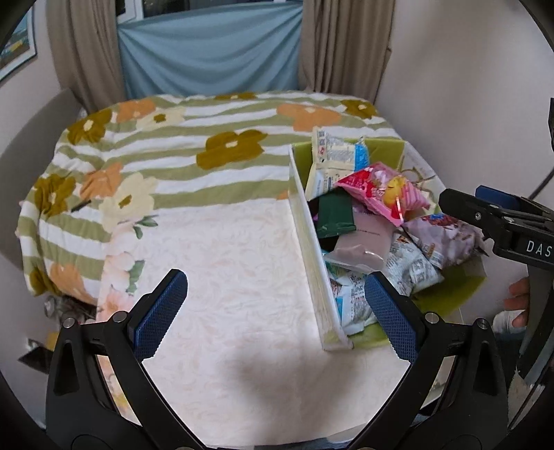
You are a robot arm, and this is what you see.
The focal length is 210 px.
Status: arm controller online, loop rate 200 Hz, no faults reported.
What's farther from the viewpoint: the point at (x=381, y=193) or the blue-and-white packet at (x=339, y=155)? The blue-and-white packet.
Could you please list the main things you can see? Box of packets, flowered cover, white sheet, curtains, gripper
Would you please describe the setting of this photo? It looks like a bedroom, with a bed in front of a curtained window.
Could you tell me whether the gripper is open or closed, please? It is open
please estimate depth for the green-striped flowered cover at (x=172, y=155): 0.757 m.
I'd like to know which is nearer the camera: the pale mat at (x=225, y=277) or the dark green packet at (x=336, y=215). The dark green packet.
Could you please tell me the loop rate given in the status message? 200 Hz
